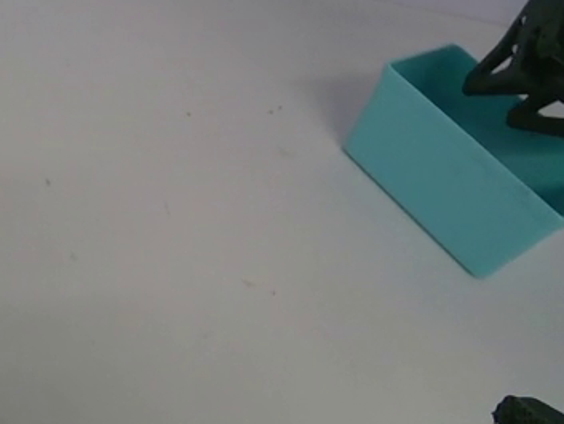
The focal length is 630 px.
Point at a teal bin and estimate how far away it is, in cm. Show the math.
Pixel: (488, 186)
Endpoints: (382, 78), (550, 231)
Size in the image = √((550 − 382)² + (231 − 78)²) = 227 px
True size ≈ 13.5 cm
Distance = focal length × true size / size in the image = 630 × 13.5 / 227 = 37.5 cm
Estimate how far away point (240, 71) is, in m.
0.462
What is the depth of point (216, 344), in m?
0.295
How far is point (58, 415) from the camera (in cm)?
24.6
